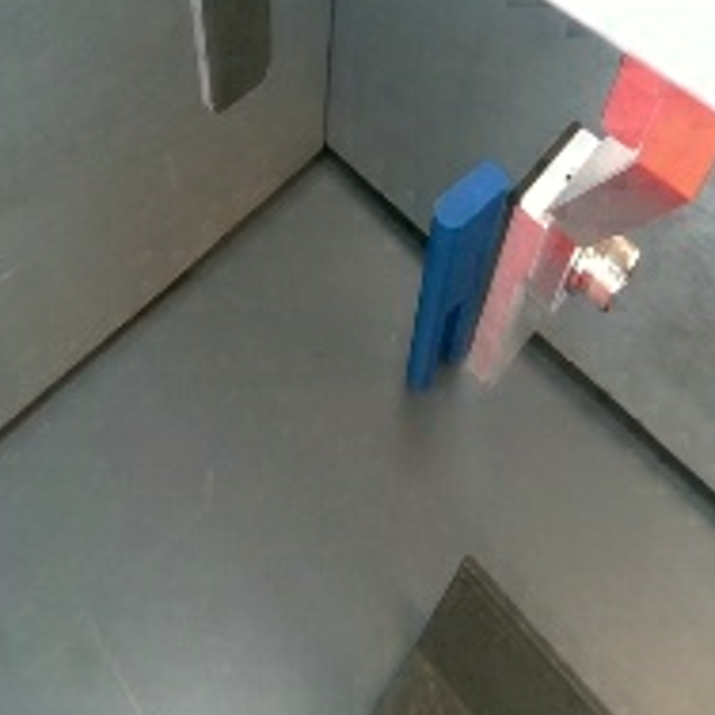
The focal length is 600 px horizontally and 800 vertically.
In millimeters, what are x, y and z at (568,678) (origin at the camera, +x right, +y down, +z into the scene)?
(82, 94, 243)

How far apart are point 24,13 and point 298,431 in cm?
22.1

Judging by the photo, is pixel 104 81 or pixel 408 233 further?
pixel 408 233

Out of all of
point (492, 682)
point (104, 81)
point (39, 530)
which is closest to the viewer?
point (492, 682)

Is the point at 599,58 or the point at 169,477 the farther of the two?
the point at 599,58

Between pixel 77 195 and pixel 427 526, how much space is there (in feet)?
0.76

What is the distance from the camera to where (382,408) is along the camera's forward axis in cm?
33.3

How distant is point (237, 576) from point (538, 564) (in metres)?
0.15

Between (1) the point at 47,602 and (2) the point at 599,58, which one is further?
(2) the point at 599,58

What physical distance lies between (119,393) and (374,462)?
14.4 centimetres

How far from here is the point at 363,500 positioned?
12.15 inches

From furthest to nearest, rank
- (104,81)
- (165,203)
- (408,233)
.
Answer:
(408,233) → (165,203) → (104,81)

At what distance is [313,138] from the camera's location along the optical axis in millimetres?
402

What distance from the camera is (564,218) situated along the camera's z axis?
0.327 ft

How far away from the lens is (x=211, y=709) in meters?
0.26

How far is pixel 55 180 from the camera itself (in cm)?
30.8

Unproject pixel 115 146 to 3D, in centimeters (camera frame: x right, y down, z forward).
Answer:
(-13.8, -9.0, 32.5)

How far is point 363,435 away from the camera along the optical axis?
0.33m

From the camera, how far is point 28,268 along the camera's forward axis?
0.996 feet

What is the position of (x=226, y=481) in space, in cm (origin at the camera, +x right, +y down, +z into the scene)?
(-6.8, 4.8, 30.8)

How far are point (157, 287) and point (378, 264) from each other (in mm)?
136

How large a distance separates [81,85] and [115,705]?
23.8 cm

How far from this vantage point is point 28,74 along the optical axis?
0.970ft
